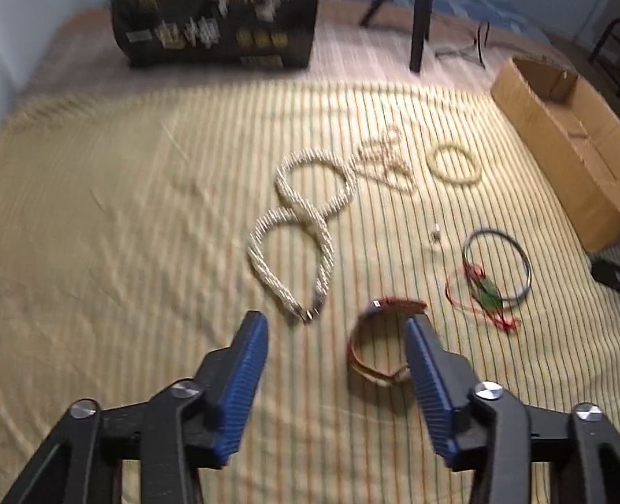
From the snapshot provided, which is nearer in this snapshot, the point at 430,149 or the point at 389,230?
the point at 389,230

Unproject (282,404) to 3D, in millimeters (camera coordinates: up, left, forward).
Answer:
(-99, 19, 217)

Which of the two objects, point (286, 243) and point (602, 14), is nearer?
point (286, 243)

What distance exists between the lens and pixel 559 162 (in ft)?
0.987

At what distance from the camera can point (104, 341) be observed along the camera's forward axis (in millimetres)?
218

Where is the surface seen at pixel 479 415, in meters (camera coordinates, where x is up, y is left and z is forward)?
(-0.039, -0.039, 0.071)

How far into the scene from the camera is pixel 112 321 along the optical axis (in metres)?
0.225

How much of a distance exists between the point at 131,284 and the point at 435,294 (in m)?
0.228

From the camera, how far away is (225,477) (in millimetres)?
189

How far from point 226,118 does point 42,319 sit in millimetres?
247

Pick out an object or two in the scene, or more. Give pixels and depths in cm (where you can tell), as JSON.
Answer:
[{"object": "blue bangle", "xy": [496, 261]}, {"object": "small pearl earring", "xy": [435, 233], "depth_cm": 28.4}, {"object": "yellowish bead bracelet", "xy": [454, 165]}, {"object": "thick pearl rope necklace", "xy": [300, 219]}, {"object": "open cardboard box", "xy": [575, 156], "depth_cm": 27.2}, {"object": "black printed bag", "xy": [218, 8], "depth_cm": 30.6}]

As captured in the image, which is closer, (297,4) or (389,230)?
(389,230)

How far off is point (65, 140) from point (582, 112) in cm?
67.1

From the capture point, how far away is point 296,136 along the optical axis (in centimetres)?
32.0

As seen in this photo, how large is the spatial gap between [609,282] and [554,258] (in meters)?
0.128

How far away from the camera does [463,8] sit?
1.955 ft

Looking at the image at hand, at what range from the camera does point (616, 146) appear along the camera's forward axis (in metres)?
0.341

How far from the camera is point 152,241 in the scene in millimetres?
256
